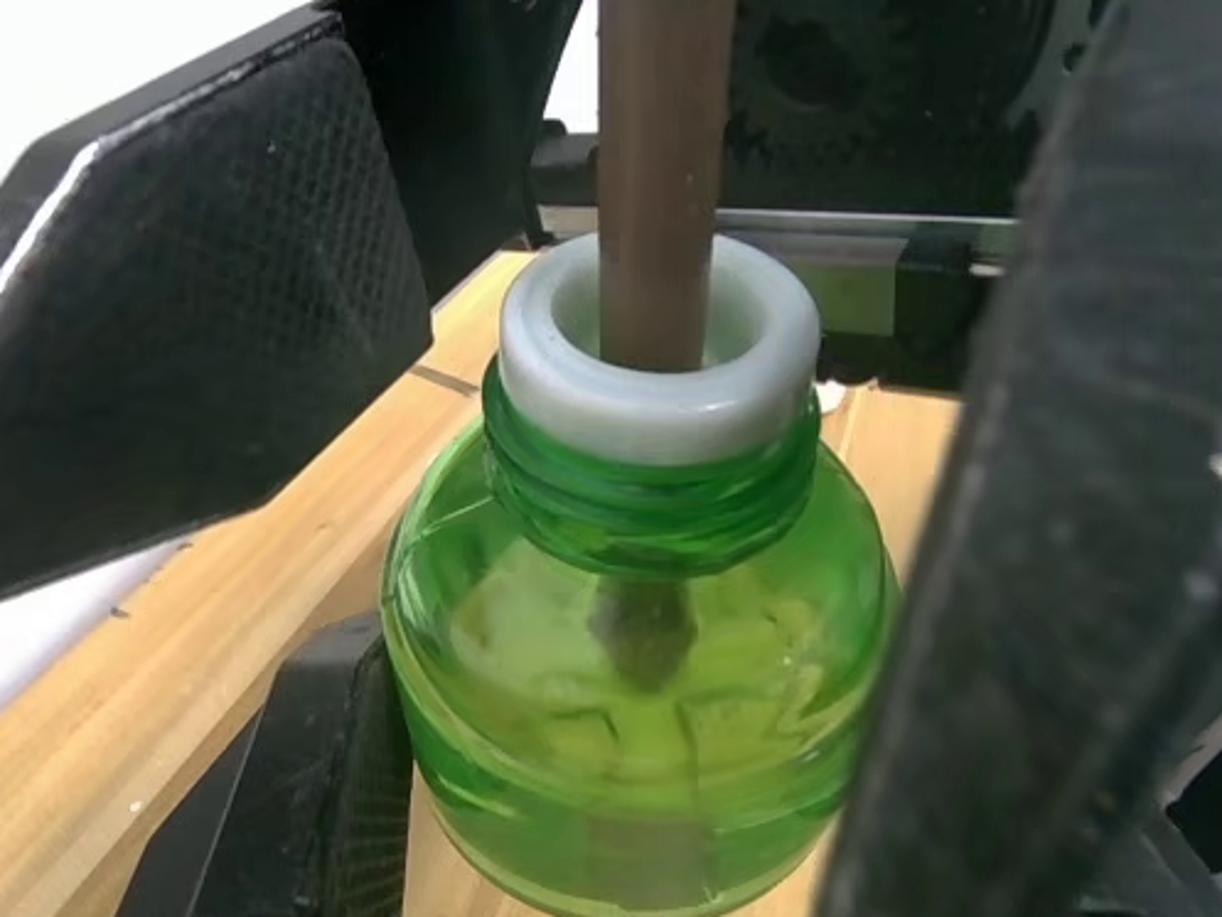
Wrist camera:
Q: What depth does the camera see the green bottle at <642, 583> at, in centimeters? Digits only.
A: 6
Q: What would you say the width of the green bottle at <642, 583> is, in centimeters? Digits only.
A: 4
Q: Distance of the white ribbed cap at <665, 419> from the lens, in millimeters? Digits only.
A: 56
